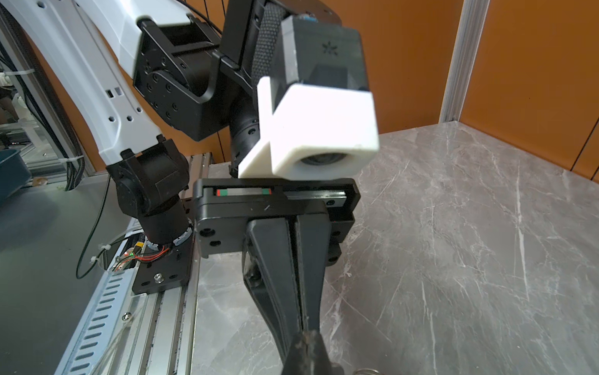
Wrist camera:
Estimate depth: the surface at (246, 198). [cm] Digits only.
14.1

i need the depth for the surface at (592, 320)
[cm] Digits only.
26.5

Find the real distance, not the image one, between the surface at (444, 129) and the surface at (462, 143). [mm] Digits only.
93

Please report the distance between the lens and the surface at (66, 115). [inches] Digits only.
22.9

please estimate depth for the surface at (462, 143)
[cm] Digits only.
63.3

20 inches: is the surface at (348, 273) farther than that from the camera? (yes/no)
no

